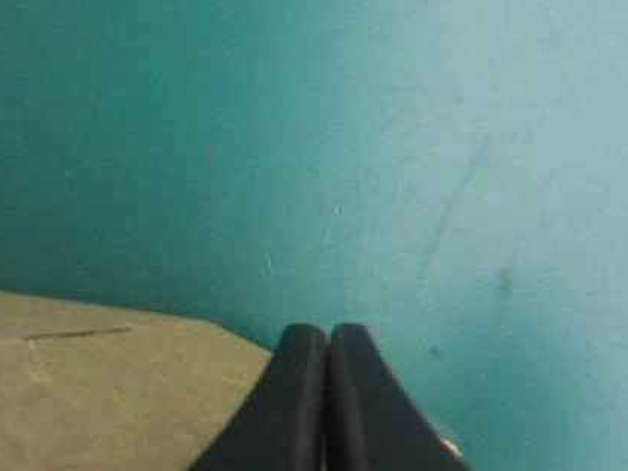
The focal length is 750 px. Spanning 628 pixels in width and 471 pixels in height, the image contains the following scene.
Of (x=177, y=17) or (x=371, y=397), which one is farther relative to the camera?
(x=177, y=17)

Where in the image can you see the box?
[18,415]

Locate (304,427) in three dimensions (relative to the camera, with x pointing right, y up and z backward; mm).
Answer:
(-1, -22, -89)

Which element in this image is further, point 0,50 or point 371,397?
point 0,50

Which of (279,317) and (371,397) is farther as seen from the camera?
(279,317)

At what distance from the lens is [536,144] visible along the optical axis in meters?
0.293

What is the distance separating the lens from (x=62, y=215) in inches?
13.23

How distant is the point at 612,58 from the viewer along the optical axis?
0.290 meters

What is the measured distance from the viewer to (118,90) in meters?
0.337

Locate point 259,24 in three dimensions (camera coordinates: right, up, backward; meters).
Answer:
(-0.024, 0.093, -0.326)

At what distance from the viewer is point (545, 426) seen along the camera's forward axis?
0.920 feet

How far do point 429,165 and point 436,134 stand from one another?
1.4cm

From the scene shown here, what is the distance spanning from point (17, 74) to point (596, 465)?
296mm

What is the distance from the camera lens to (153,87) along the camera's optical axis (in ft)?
1.094

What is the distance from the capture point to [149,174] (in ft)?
1.079

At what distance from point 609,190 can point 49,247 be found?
237 millimetres

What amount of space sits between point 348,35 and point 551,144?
0.315ft

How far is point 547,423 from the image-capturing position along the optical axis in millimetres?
280
